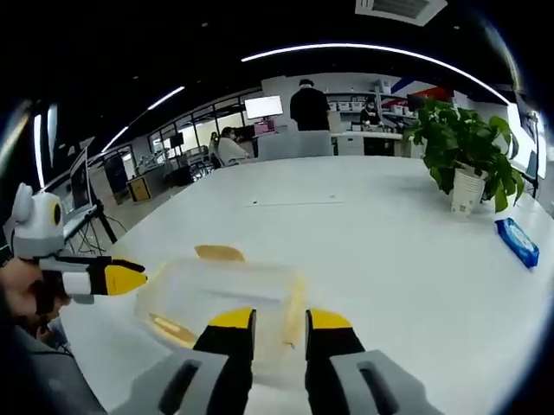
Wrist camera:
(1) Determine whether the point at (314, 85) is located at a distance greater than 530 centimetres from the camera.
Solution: no
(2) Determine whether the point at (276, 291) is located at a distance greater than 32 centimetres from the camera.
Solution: no
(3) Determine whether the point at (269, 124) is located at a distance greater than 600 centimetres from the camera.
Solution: no
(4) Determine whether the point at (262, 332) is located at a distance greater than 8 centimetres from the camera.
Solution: yes
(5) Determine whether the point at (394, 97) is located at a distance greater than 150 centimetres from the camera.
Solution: yes
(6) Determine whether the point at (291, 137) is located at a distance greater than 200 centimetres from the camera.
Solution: no
